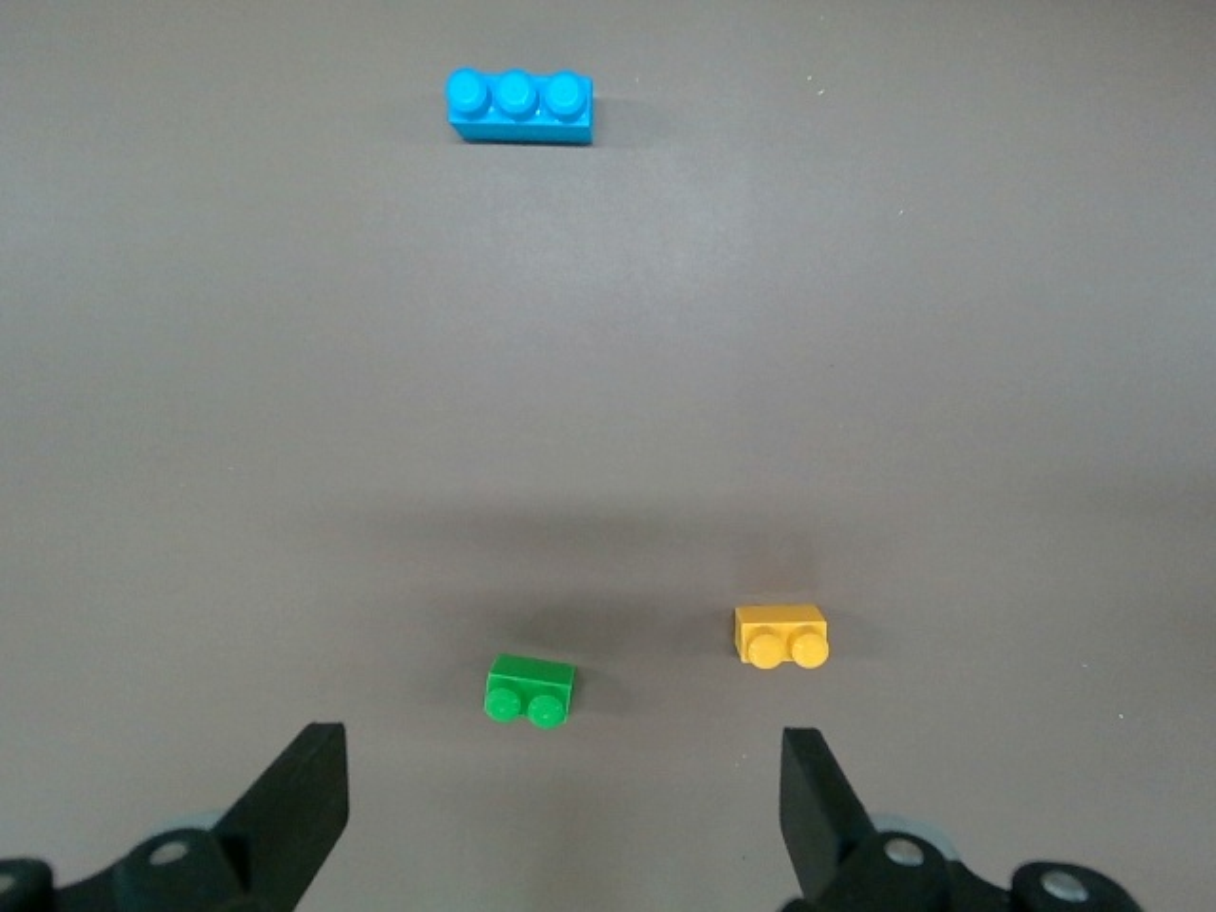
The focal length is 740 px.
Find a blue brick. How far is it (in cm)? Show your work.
Position in the image: (513, 105)
Edges: (448, 105), (591, 108)
Span in pixels = sqrt((591 - 448)^2 + (108 - 105)^2) = 143 px
Real span ≈ 9.2 cm
Distance = focal length * real span / span in pixels = 740 * 9.2 / 143 = 47.6 cm
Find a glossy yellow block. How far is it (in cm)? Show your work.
Position in the image: (774, 635)
Edges: (736, 636), (827, 636)
Span in pixels = 827 - 736 = 91 px
Real span ≈ 6.5 cm
Distance = focal length * real span / span in pixels = 740 * 6.5 / 91 = 52.9 cm
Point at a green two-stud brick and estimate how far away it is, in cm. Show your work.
Position in the image: (534, 688)
Edges: (488, 685), (570, 698)
Span in pixels = sqrt((570 - 488)^2 + (698 - 685)^2) = 83 px
Real span ≈ 6.2 cm
Distance = focal length * real span / span in pixels = 740 * 6.2 / 83 = 55.3 cm
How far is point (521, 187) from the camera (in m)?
0.526
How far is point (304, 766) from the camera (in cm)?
13.0
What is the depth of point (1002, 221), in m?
0.525
